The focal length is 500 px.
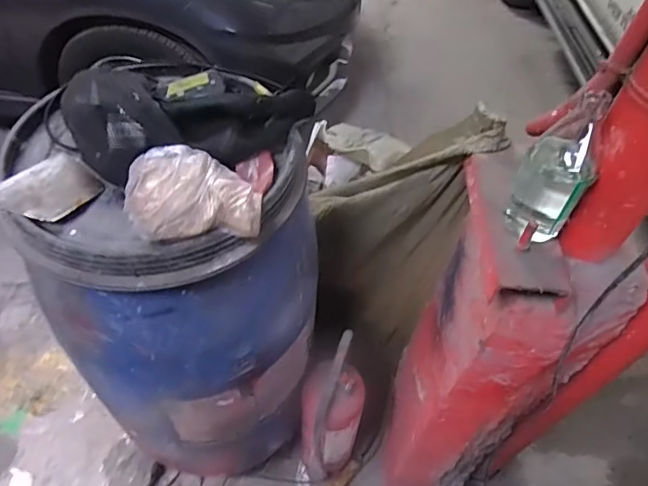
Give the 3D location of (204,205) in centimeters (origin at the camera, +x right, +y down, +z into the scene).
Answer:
(-14.3, -4.5, 59.4)

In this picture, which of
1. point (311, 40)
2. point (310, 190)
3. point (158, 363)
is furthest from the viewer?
point (311, 40)

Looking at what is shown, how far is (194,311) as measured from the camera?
2.175 feet

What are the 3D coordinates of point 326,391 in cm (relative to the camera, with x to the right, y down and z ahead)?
(0.5, 30.0, 101.1)

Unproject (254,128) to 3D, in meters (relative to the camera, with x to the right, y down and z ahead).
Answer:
(-0.101, -0.168, 0.734)

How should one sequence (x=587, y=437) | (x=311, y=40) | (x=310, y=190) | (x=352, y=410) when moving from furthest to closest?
(x=311, y=40)
(x=587, y=437)
(x=310, y=190)
(x=352, y=410)

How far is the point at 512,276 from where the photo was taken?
21.35 inches

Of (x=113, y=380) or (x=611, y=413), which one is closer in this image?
(x=113, y=380)

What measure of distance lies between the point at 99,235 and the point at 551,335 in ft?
1.882

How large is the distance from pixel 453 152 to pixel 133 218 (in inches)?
17.13

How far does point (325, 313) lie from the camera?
107.0cm

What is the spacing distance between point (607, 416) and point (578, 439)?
0.119 m

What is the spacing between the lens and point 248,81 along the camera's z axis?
0.820 meters

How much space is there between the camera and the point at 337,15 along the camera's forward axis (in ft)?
6.655

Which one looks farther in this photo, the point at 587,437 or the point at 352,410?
the point at 587,437

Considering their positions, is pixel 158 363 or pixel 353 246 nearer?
pixel 158 363

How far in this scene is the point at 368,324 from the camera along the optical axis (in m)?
1.135

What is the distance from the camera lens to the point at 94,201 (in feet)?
2.217

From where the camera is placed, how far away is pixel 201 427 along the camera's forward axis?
3.030 feet

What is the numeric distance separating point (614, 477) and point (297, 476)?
921 mm

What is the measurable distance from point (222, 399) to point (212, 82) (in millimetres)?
526

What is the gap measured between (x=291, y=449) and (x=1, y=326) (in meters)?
1.054

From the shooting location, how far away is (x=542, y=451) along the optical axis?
1.423 metres
